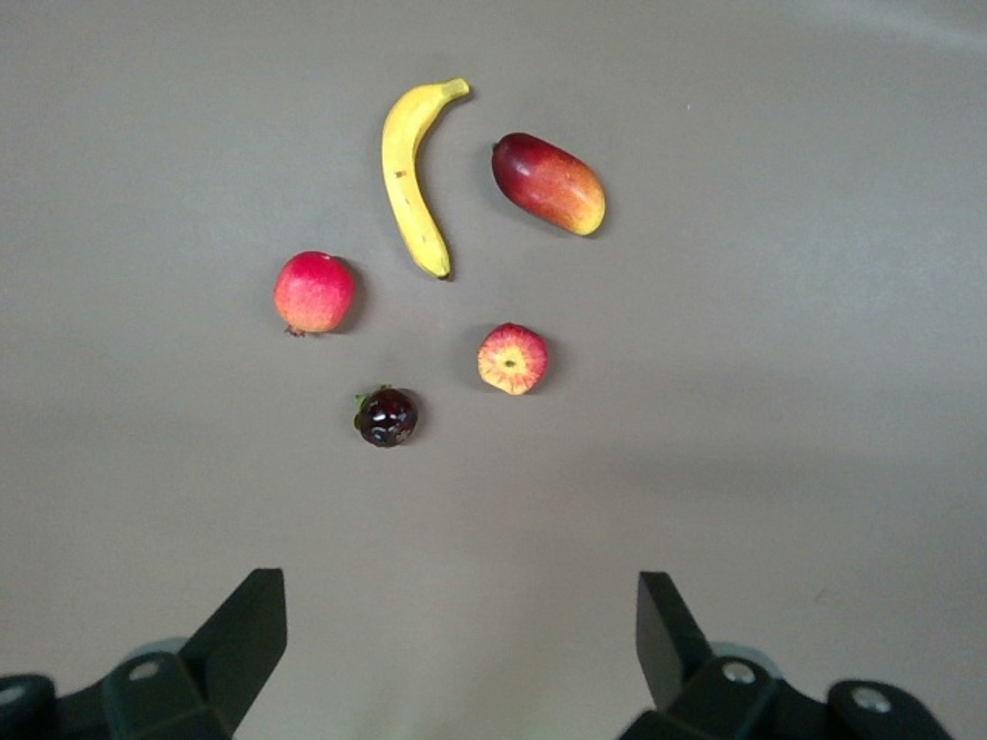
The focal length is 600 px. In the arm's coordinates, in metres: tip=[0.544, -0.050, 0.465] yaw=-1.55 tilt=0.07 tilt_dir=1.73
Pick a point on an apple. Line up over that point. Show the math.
Apple: pixel (512, 358)
Where the gripper would land: (519, 392)
Error right in the image ≈ -0.004 m
Error up in the image ≈ 0.040 m
Image right, in the arm's axes = (cos(yaw), sin(yaw)) = (cos(-1.55), sin(-1.55)) = (0.021, -1.000)
Image up, in the arm's axes = (-sin(yaw), cos(yaw)) = (1.000, 0.021)
Move = error right * image right + error up * image up = -0.004 * (0.021, -1.000) + 0.040 * (1.000, 0.021) = (0.040, 0.005) m
Goal = tip + move = (0.544, -0.050) + (0.040, 0.005) = (0.584, -0.045) m
Distance to move = sqrt(0.040^2 + 0.005^2) = 0.040 m
Already lined up (within 0.02 m)? 0.040 >= 0.02, so no
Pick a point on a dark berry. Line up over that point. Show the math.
Dark berry: pixel (386, 420)
Where the gripper would land: (519, 392)
Error right in the image ≈ -0.131 m
Error up in the image ≈ -0.021 m
Image right, in the arm's axes = (cos(yaw), sin(yaw)) = (cos(-1.55), sin(-1.55)) = (0.021, -1.000)
Image up, in the arm's axes = (-sin(yaw), cos(yaw)) = (1.000, 0.021)
Move = error right * image right + error up * image up = -0.131 * (0.021, -1.000) + (-0.021) * (1.000, 0.021) = (-0.024, 0.131) m
Goal = tip + move = (0.544, -0.050) + (-0.024, 0.131) = (0.520, 0.081) m
Distance to move = sqrt((-0.024)^2 + 0.131^2) = 0.133 m
Already lined up (within 0.02 m)? 0.133 >= 0.02, so no
